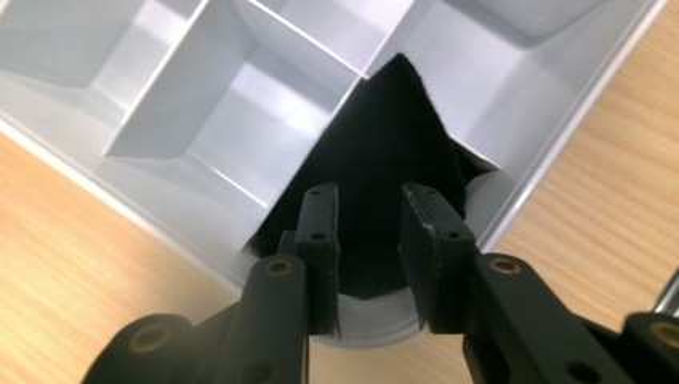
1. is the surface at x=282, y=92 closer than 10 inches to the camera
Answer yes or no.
yes
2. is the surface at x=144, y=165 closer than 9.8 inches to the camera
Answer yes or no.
yes
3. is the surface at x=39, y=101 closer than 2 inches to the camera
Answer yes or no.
no
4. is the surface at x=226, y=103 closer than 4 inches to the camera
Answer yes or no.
no
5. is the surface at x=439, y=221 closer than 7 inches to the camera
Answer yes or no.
yes
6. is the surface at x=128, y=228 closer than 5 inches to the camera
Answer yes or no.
no
